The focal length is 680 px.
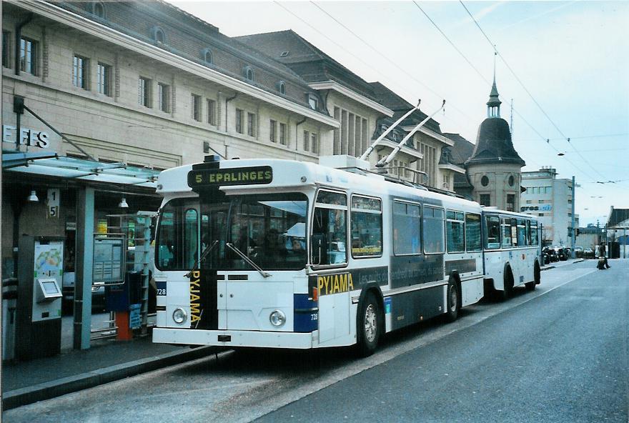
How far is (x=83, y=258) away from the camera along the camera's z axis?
10.4 meters

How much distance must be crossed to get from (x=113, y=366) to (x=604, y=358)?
6.98m

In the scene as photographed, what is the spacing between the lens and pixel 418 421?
6.39 m

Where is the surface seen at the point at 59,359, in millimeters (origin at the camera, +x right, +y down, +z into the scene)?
(-3565, 2075, 9555)

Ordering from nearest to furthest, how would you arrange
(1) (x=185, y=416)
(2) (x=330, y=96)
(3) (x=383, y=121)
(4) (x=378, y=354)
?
(1) (x=185, y=416) → (4) (x=378, y=354) → (2) (x=330, y=96) → (3) (x=383, y=121)

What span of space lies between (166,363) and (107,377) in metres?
1.25

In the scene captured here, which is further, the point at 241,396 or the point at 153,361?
the point at 153,361

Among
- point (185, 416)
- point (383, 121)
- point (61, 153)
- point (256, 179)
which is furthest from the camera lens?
point (383, 121)

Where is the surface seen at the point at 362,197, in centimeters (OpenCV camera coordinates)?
(72, -21, 1041)

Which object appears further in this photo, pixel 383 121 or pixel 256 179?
pixel 383 121

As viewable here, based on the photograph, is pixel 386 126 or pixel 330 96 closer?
pixel 330 96

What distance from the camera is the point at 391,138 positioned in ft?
160

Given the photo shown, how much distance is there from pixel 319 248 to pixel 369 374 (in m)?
1.76

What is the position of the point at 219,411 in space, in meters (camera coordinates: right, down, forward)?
(-0.95, 2.02, 6.86)

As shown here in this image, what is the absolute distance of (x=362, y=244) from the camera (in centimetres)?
1025

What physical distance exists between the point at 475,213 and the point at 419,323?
4007 millimetres

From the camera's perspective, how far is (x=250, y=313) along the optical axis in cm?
879

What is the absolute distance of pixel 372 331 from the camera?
415 inches

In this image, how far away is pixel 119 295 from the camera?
11.6 metres

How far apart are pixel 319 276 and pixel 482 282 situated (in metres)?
10.2

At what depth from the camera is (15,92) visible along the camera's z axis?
19609mm

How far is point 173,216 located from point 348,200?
2.49 metres

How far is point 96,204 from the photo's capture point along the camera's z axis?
16.7m
